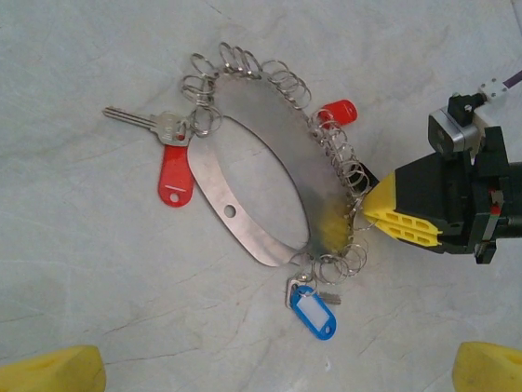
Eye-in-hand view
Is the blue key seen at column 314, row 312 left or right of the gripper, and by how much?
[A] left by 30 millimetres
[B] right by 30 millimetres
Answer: B
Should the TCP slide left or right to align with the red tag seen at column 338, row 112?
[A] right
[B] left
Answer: A
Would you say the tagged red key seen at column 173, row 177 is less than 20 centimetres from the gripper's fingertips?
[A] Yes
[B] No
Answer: A
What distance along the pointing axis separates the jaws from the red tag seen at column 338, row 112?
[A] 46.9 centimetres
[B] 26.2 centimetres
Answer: B
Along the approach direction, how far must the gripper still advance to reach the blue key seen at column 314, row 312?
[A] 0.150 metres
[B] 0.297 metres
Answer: A
